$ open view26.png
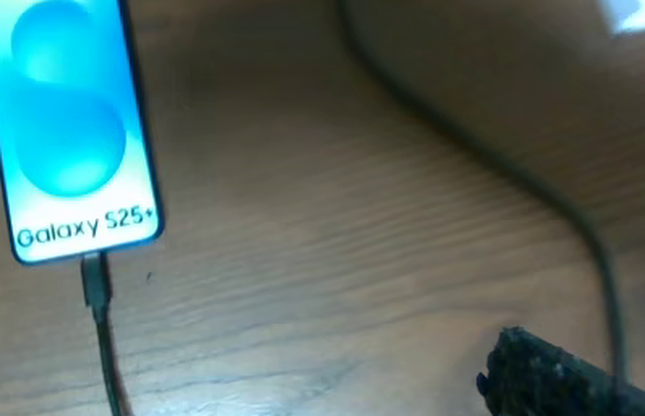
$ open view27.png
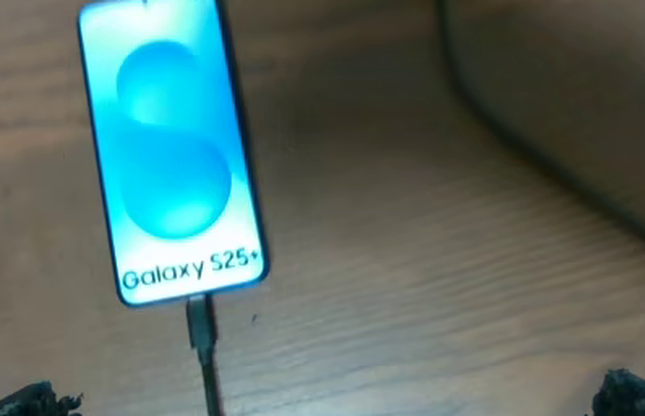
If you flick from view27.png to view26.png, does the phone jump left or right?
left

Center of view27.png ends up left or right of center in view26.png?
left

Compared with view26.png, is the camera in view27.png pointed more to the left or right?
left

